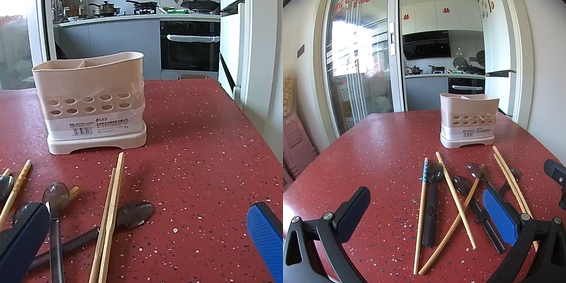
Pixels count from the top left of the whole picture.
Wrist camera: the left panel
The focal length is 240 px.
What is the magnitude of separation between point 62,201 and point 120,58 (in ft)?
0.751

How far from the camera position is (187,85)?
2.016 feet

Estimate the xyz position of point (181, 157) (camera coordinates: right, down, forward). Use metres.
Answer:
(0.055, 0.023, 0.319)

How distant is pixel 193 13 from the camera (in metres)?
1.718

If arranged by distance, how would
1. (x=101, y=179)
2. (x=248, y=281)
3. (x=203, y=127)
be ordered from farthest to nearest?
1. (x=203, y=127)
2. (x=101, y=179)
3. (x=248, y=281)

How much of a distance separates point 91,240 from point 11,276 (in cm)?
14.2

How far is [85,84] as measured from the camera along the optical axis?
292 mm

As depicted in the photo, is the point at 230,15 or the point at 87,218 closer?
the point at 87,218

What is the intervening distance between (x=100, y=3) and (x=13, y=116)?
230.8cm

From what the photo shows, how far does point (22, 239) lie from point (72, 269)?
12.0cm

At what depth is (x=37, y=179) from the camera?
0.288 metres

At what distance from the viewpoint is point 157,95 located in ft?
1.809

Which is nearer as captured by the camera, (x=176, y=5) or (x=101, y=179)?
(x=101, y=179)

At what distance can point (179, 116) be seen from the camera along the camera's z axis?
438 mm

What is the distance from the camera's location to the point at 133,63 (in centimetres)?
29.0

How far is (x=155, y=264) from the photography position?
179 mm

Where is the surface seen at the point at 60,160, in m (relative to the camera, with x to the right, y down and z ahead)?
(-0.118, 0.027, 0.327)
